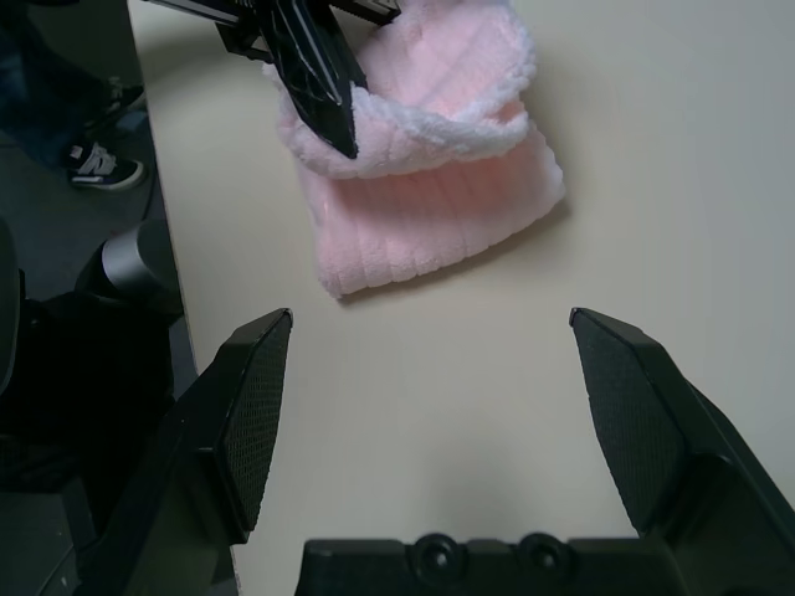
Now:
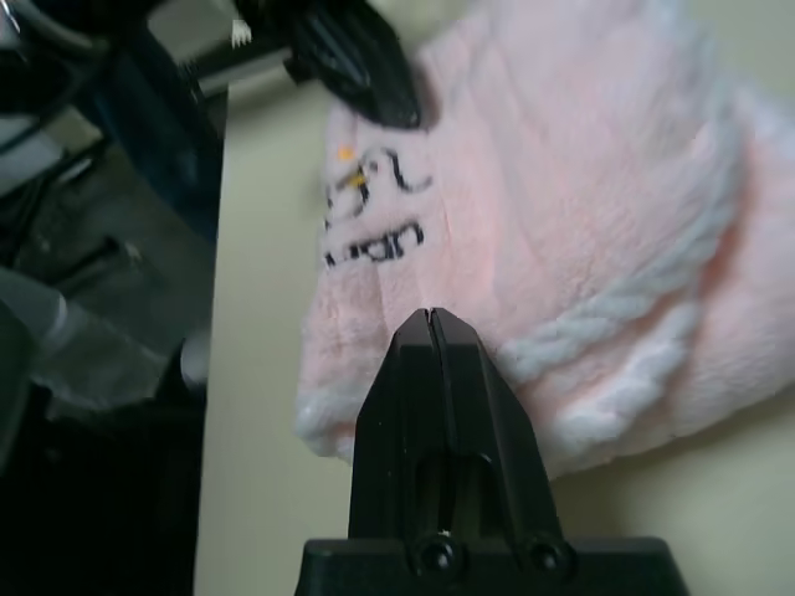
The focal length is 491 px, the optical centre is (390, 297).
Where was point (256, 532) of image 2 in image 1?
hidden
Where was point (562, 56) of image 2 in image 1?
[444, 48]
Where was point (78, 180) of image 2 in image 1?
out of view
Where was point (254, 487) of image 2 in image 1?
[237, 327]
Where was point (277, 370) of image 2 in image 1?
[241, 250]
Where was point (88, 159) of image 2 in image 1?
out of view
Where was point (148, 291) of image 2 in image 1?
out of view
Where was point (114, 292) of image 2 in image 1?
out of view
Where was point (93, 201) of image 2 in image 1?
out of view
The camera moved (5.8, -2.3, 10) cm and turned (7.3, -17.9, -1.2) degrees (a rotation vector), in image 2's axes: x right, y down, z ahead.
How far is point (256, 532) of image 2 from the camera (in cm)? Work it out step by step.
Match in image 1: hidden, so can't triangulate
Estimated depth ~ 19.2 cm
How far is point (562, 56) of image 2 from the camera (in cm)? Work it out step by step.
Match in image 1: (444, 48)
Lens distortion: small
With the camera's turn undone = (444, 48) rotated by (-7.3, 17.9, 1.2) degrees = (607, 108)
Disparity in y = 108 - 56 = 52 px
Pixels from centre = 108 - 297 = -189 px
Depth = (focal length * move down - pixels from centre * move ahead) / disparity = (491 * (-2.3) - (-189) * 10) / 52 = (-1129.3 - (-1890)) / 52 = 760.7 / 52 = 14.6 cm
